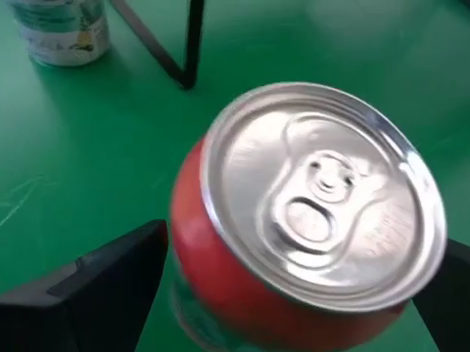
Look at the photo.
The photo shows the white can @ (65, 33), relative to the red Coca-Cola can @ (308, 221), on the left.
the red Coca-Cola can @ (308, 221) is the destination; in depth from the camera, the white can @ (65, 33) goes closer
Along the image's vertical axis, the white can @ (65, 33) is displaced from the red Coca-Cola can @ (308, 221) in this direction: up.
